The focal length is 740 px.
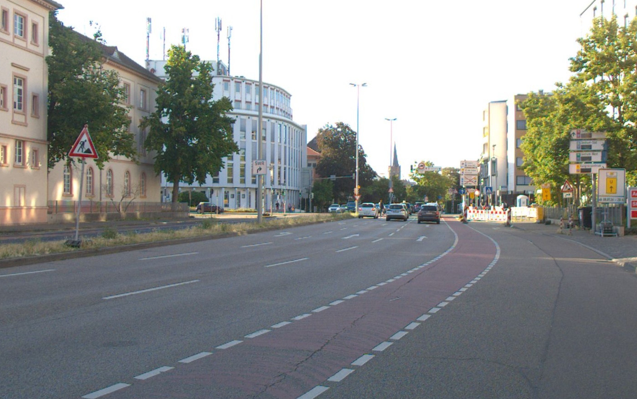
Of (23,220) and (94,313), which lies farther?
(23,220)

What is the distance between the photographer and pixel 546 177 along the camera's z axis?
5264cm

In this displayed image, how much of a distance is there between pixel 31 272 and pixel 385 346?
9.15 meters

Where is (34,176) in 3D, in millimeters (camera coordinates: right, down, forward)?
(-16728, -1293, 43776)

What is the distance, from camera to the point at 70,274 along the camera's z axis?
1433 centimetres

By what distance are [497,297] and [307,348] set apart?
17.7ft

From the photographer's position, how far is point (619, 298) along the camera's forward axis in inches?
479

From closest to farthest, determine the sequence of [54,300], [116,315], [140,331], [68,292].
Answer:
[140,331], [116,315], [54,300], [68,292]

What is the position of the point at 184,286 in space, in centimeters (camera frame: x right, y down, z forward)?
(-229, 142, 1266)

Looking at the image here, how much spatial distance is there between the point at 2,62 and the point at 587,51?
31.8 metres

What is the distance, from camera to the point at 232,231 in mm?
30847

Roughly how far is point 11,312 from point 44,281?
3479mm

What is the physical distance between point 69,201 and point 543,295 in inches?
1940

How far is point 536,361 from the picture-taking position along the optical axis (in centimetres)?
729

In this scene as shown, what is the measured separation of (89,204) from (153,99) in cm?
1665

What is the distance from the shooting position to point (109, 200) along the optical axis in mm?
62876

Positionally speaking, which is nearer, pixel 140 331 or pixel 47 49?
pixel 140 331

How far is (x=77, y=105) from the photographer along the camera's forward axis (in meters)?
43.2

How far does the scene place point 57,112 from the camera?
149 ft

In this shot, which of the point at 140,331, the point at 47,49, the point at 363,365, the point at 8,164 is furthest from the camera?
the point at 47,49

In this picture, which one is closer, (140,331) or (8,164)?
(140,331)

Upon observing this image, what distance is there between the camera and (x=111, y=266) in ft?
52.7

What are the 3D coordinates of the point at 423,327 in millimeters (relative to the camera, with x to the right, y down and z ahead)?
(1278, 1489, 8992)
